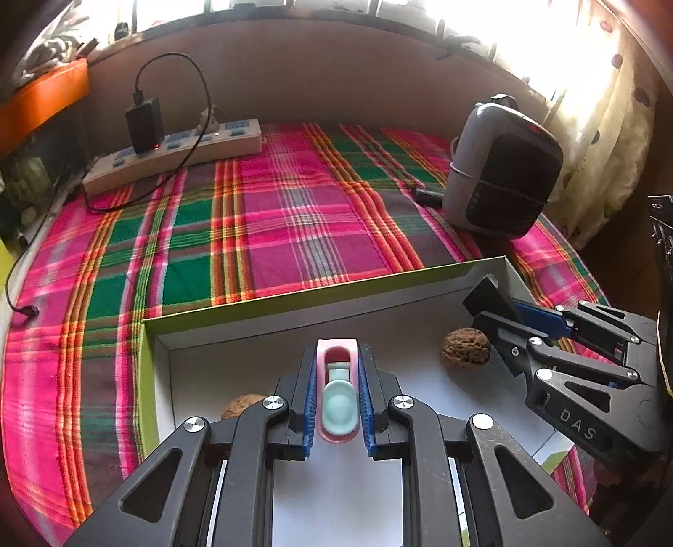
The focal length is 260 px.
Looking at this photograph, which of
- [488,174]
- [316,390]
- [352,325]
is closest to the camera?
[316,390]

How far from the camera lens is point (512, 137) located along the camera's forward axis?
0.151m

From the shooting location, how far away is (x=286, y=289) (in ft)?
0.549

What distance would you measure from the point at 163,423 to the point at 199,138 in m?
0.262

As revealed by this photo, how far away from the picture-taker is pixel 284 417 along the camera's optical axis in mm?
72

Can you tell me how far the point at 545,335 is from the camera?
0.342 feet

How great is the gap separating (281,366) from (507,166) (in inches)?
9.22

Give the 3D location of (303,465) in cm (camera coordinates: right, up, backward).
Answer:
(-1.6, -8.9, -10.6)

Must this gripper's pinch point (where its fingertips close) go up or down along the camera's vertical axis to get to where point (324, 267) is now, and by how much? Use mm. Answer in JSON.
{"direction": "up", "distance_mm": 48}

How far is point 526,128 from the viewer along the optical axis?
5.70 inches

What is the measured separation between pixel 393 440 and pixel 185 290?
0.155 metres

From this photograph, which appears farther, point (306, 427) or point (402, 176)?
point (402, 176)

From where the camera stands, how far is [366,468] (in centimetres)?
10.8

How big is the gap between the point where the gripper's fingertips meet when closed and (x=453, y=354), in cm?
6.8

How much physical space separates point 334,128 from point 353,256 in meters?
0.293

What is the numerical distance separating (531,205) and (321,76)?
14.69 inches

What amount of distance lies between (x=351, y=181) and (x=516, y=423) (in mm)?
269

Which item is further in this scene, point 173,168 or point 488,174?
point 173,168

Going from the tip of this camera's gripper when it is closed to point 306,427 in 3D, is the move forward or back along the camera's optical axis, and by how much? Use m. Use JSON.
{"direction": "back", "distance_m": 0.062}

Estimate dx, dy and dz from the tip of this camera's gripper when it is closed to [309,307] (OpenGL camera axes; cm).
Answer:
(-1.4, 2.3, -0.8)

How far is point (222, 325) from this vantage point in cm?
12.6

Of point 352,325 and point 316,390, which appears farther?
point 352,325

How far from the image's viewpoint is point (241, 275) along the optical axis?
169 millimetres

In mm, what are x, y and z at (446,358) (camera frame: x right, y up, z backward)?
(65, -42, -138)

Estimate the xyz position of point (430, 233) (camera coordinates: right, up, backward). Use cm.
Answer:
(8.8, 4.9, -22.7)

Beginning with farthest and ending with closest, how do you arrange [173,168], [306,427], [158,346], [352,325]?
[173,168] > [352,325] > [158,346] > [306,427]

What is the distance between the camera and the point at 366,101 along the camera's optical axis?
1.247ft
